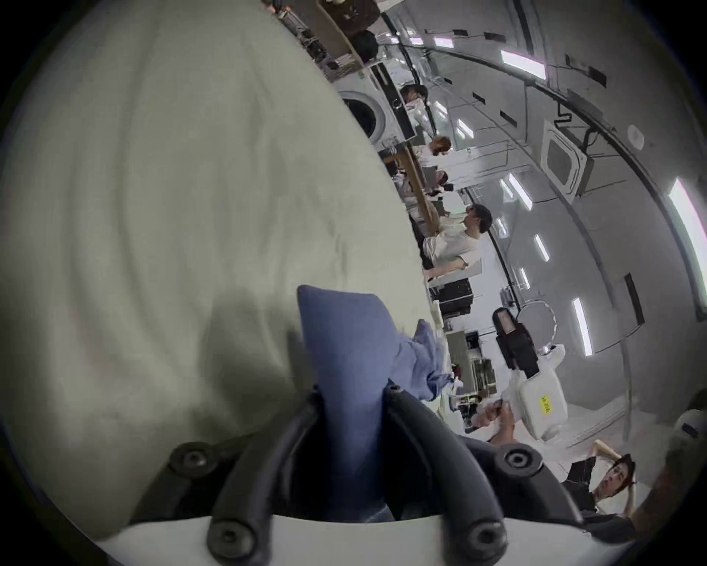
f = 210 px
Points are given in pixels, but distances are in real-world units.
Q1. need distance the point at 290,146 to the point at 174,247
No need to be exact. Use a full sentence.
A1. The point at 290,146 and the point at 174,247 are 17 centimeters apart.

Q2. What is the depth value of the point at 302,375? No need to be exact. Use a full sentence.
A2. The distance between the lens and the point at 302,375 is 13 centimeters.

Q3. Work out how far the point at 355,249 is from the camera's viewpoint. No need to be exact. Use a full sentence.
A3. The point at 355,249 is at a depth of 27 centimeters.

